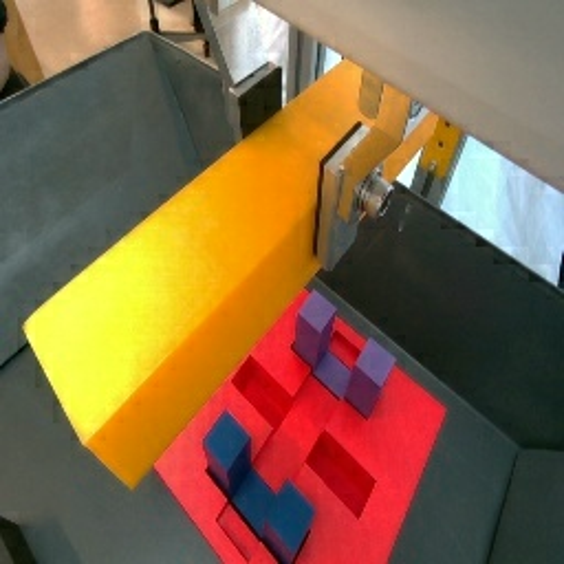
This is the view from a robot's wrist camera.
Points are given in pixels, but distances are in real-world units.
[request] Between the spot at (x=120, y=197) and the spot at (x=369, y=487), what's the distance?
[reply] Roughly 45 cm.
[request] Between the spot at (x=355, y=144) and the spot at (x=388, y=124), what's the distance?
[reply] Roughly 1 cm.
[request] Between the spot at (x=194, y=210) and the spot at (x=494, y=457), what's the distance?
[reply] Roughly 44 cm.
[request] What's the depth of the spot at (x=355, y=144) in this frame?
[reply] Roughly 11 cm.
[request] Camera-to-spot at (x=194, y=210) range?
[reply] Roughly 11 cm.
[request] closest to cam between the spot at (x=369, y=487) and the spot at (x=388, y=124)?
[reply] The spot at (x=388, y=124).
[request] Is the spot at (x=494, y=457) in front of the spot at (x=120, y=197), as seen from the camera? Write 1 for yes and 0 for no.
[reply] 1
